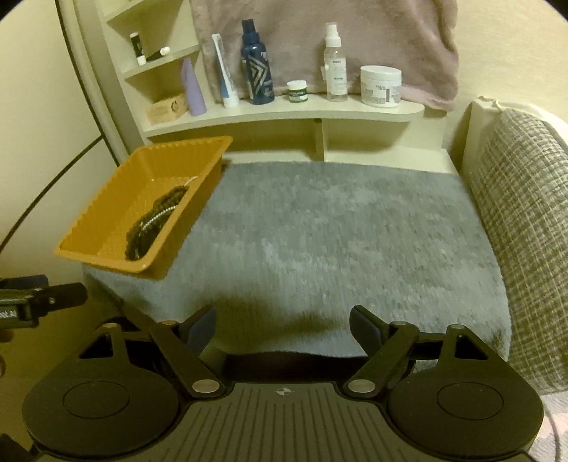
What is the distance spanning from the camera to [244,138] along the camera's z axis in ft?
1.631

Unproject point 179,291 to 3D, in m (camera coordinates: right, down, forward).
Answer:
(-0.118, 0.053, 0.288)

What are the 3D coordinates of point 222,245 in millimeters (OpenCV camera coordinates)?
(-72, -1, 321)

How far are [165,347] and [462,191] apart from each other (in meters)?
0.409

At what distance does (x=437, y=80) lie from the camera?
30.7cm

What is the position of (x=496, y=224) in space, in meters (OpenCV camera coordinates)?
(0.263, -0.027, 0.249)

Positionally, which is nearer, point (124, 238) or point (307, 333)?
point (307, 333)

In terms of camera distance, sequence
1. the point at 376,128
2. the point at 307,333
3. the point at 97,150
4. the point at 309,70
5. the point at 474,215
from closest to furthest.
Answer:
the point at 307,333 < the point at 474,215 < the point at 309,70 < the point at 376,128 < the point at 97,150

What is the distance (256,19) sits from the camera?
0.992 feet

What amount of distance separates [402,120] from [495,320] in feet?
0.925

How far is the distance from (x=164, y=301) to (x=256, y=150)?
0.323 metres

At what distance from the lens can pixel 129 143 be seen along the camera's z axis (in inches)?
21.77

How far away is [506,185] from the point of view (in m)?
0.235

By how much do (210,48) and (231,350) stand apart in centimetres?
45.5

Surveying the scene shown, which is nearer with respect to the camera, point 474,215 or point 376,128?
point 474,215

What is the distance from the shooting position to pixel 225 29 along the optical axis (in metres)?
0.322

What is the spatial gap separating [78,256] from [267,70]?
0.379 metres

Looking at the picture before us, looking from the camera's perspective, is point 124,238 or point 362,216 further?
point 124,238

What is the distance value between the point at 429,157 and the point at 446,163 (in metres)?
0.032

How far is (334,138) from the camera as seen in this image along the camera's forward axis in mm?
458

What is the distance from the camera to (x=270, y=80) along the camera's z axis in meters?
0.366

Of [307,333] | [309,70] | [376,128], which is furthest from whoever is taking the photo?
[376,128]

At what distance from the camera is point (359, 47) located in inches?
12.19
